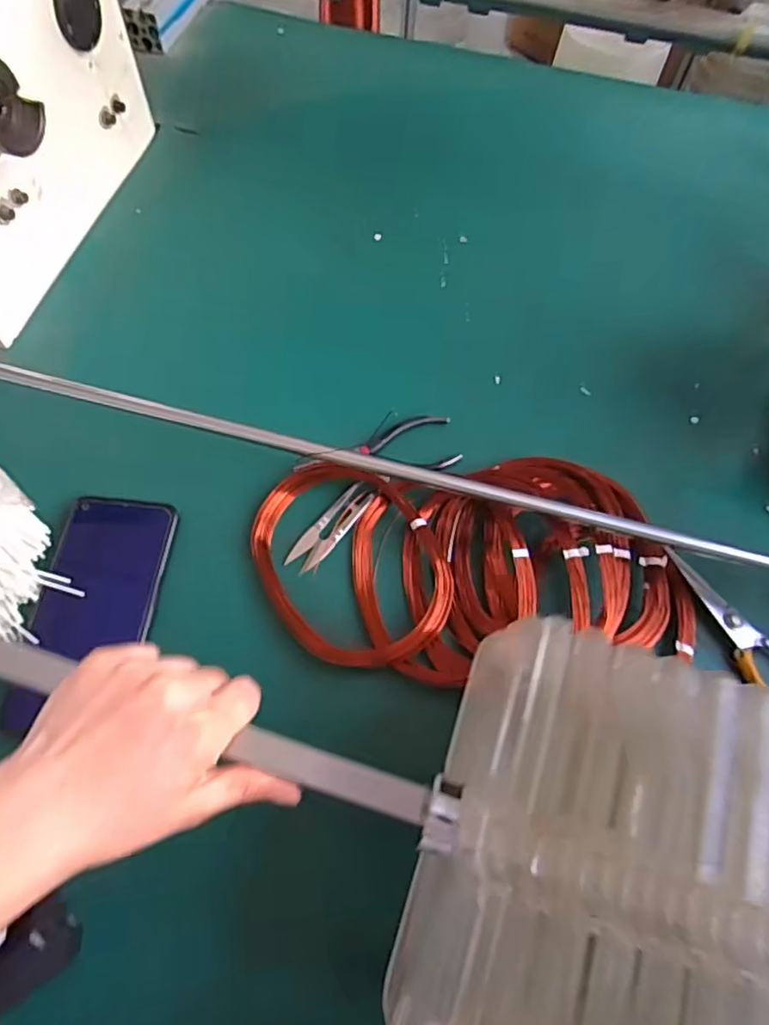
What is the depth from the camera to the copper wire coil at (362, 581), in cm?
41.8
